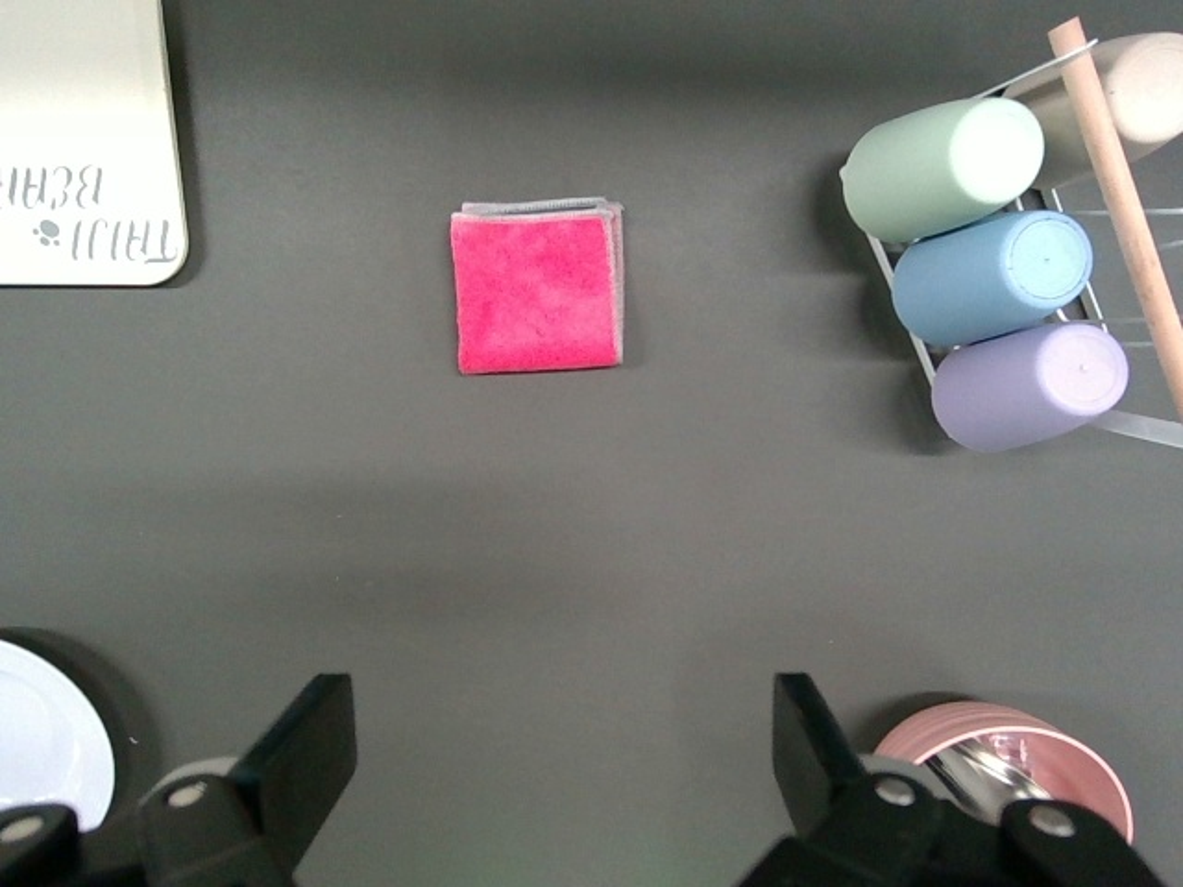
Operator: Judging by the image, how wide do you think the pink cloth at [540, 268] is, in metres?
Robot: Around 0.118 metres
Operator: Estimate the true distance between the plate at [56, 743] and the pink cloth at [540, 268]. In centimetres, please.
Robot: Around 57.6 centimetres
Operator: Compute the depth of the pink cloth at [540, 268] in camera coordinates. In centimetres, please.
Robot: Around 51.1 centimetres
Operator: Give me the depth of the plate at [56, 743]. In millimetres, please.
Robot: Around 605 millimetres
